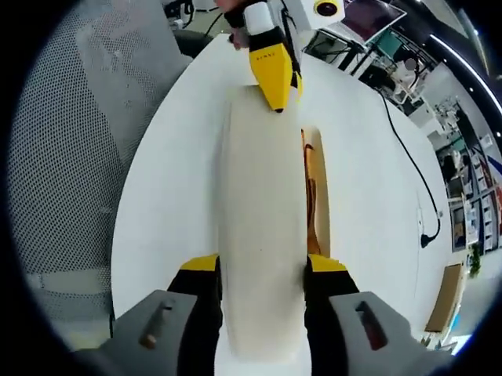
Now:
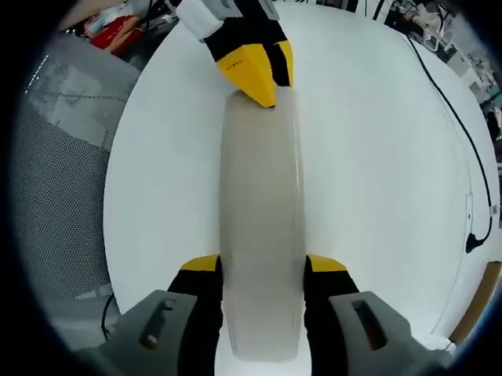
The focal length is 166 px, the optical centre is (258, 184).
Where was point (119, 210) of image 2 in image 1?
[158, 180]
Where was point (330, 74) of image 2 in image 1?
[335, 122]
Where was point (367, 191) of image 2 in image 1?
[356, 191]
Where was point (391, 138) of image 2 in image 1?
[366, 165]
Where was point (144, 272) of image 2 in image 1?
[186, 249]
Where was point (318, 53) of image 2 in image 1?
[328, 105]
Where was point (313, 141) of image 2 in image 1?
[329, 159]
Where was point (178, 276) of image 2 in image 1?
on the gripper
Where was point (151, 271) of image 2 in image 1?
[198, 247]
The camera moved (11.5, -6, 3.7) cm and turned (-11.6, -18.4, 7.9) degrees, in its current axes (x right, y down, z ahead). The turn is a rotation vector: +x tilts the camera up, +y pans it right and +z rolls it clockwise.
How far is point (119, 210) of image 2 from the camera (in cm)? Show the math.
In image 1: (158, 180)
Lens distortion: too large to triangulate
Estimated depth ≈ 15.0 cm
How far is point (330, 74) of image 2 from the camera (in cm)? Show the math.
In image 1: (335, 122)
Lens distortion: too large to triangulate
Estimated depth ≈ 15.0 cm
